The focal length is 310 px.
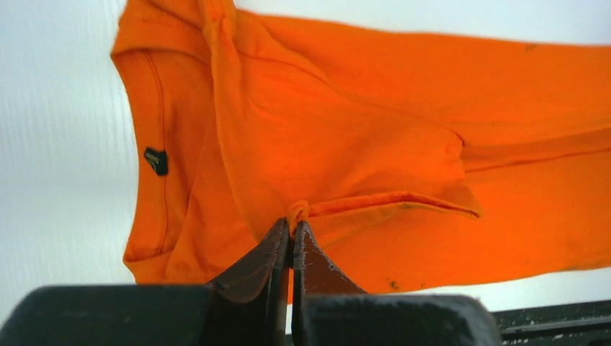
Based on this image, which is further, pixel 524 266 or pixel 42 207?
pixel 524 266

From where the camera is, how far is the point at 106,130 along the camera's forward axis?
21.7 centimetres

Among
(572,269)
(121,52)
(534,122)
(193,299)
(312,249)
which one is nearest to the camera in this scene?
(193,299)

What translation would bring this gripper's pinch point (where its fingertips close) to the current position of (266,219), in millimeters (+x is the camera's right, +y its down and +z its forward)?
(-23, 6, 68)

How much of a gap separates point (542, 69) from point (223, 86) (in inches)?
10.92

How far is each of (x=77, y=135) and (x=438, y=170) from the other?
272 mm

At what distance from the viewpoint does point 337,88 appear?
239mm

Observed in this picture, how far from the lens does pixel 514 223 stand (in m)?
0.294

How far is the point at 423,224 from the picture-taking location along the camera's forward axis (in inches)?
10.87

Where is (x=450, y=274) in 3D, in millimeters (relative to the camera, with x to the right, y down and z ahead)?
(129, 91, 283)

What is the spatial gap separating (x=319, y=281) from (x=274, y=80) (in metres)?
0.179

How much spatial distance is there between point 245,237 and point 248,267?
15.4cm

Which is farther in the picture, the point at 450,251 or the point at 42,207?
the point at 450,251

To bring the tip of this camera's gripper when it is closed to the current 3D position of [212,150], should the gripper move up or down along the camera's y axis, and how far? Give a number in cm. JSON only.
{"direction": "up", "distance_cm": 4.3}

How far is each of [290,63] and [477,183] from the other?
199mm

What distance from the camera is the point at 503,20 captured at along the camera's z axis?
10.41 inches

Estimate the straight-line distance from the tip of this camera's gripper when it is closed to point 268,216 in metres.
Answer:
0.072

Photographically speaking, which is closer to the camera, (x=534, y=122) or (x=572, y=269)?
(x=534, y=122)

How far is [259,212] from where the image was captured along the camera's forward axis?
21.5 cm

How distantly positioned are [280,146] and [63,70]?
15.5 centimetres

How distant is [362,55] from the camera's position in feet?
0.787

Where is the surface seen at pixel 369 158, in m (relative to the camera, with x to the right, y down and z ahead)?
(0.046, -0.013, 0.239)

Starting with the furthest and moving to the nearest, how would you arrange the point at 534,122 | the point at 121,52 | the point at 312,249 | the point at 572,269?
the point at 572,269
the point at 534,122
the point at 121,52
the point at 312,249

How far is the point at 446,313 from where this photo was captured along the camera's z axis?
3.2 centimetres

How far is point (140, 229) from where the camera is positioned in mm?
228

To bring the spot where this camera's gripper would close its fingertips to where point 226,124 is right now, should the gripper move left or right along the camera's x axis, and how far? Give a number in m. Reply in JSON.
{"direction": "left", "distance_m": 0.050}

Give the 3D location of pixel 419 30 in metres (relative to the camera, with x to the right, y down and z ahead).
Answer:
(0.089, -0.119, 0.251)
